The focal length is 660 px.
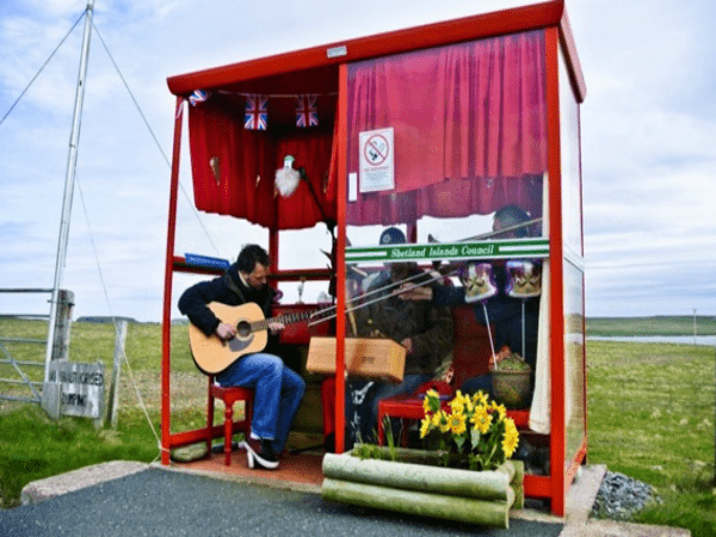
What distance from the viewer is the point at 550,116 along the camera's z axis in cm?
409

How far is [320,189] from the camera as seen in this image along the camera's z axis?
6799mm

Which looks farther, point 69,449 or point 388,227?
point 69,449

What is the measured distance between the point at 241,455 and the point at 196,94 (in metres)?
3.15

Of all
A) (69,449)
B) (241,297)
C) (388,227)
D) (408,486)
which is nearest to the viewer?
(408,486)

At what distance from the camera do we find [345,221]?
4.71 m

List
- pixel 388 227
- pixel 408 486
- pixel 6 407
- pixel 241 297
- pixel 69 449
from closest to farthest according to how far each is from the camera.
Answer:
pixel 408 486
pixel 388 227
pixel 241 297
pixel 69 449
pixel 6 407

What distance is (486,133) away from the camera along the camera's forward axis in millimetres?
4317

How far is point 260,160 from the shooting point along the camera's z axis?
6694 millimetres

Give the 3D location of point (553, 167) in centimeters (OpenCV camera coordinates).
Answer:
(121, -62, 407)

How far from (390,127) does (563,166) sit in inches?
47.5

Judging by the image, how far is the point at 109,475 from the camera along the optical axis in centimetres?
510

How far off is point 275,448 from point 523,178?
2.90 meters

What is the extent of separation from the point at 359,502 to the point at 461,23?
3164 mm

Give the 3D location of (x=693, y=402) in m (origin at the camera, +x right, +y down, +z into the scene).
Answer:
(4.88, 1.95, 9.53)

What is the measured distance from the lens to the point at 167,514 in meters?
4.12

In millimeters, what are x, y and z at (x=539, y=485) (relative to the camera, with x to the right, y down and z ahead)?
(1124, 1337, 4059)

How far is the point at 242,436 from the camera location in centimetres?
648

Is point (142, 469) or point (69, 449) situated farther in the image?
point (69, 449)

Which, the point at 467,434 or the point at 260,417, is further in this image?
the point at 260,417

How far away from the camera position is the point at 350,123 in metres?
4.77

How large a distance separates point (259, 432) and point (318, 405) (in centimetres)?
110

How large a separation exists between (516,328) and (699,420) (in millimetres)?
6175
